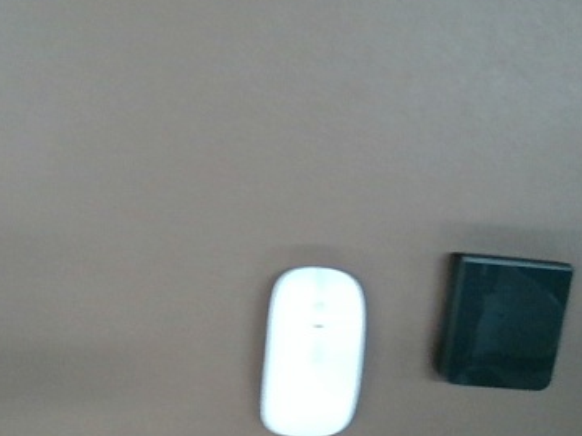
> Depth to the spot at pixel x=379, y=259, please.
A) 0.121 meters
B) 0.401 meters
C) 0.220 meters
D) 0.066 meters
B) 0.401 meters
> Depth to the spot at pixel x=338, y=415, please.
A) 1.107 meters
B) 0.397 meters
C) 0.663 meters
B) 0.397 meters
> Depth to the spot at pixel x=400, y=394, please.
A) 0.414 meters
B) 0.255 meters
A) 0.414 meters
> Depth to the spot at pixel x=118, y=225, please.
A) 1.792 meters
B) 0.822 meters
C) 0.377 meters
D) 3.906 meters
C) 0.377 meters
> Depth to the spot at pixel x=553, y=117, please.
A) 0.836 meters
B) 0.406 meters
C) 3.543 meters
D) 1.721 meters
B) 0.406 meters
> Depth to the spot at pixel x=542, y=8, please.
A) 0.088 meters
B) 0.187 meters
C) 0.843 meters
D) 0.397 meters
D) 0.397 meters
